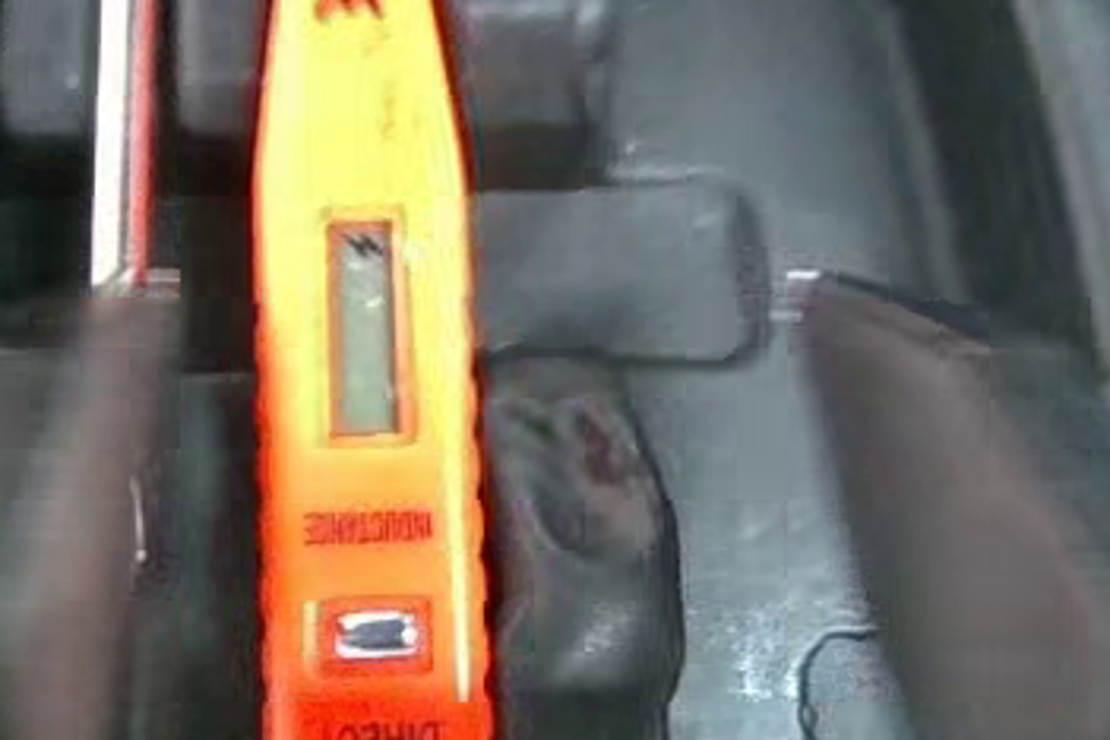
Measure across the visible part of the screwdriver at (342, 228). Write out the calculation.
Physical size ≈ 1.7 cm
Edges: (254, 233), (465, 223)
Size in pixels = sqrt((465 - 254)^2 + (233 - 223)^2) = 211 px
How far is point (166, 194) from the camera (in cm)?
11.5
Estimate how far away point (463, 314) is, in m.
0.10
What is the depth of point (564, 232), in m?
0.12
